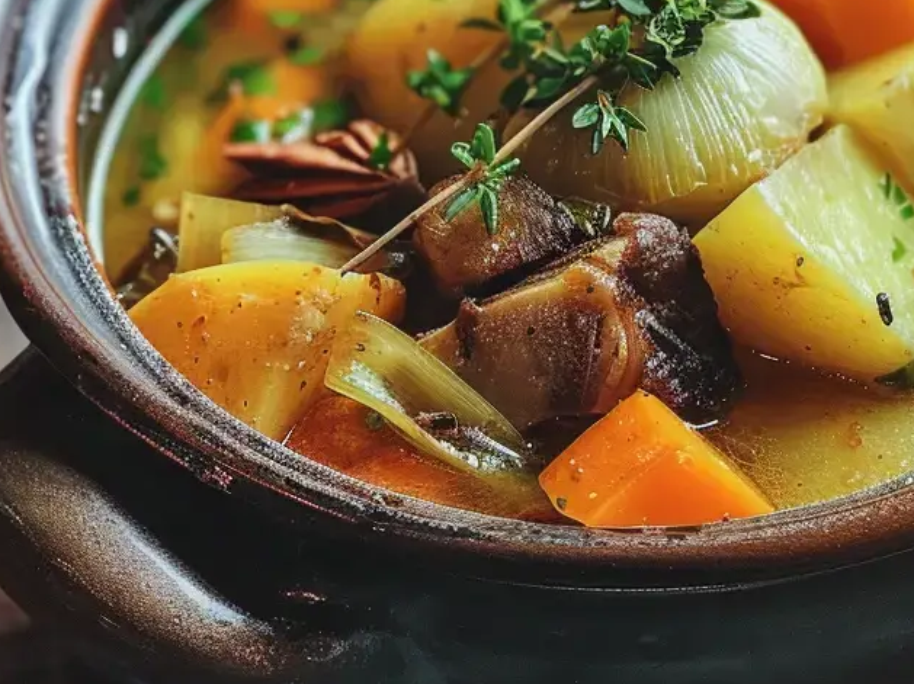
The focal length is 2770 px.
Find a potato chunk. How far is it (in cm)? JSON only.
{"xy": [259, 331], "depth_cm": 41.7}
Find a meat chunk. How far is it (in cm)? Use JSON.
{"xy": [599, 333], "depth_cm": 40.8}
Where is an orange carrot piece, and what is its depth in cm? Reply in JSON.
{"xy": [404, 466], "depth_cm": 40.9}
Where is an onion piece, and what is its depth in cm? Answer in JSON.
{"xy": [698, 124], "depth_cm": 42.9}
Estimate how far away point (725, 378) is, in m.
0.424
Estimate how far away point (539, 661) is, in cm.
38.3
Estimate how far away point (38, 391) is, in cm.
40.7
